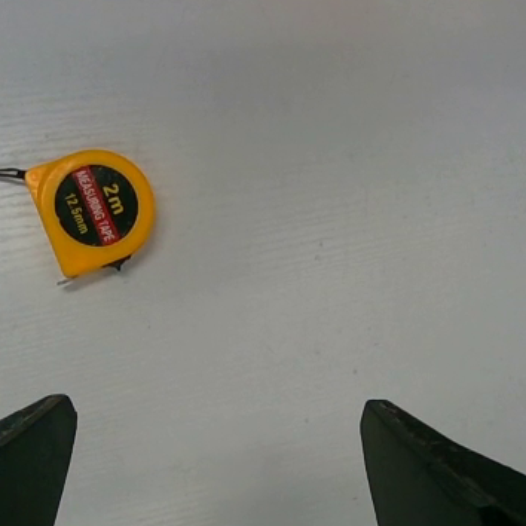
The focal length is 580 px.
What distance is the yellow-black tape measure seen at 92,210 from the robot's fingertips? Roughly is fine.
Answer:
Distance is 0.17 m.
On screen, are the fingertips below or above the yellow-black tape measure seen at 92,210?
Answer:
In the camera image, the fingertips are below the yellow-black tape measure seen at 92,210.
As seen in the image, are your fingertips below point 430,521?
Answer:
No.
